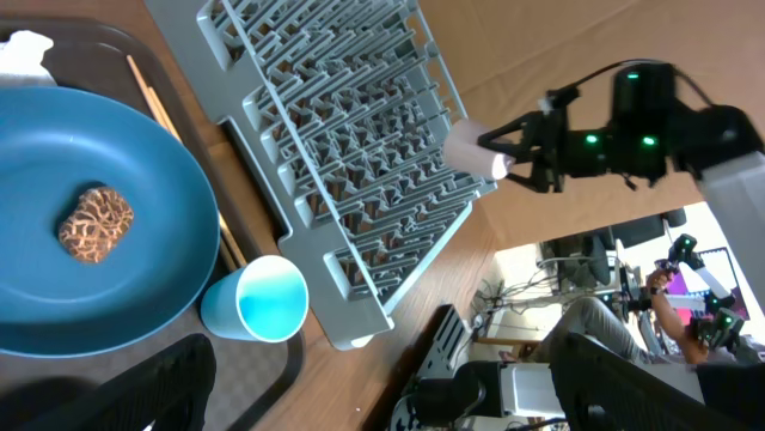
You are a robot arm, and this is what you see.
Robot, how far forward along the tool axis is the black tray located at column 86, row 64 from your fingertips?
30.7 centimeters
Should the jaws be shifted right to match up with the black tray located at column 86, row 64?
no
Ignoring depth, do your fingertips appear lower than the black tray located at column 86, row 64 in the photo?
yes
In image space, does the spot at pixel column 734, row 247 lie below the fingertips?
no
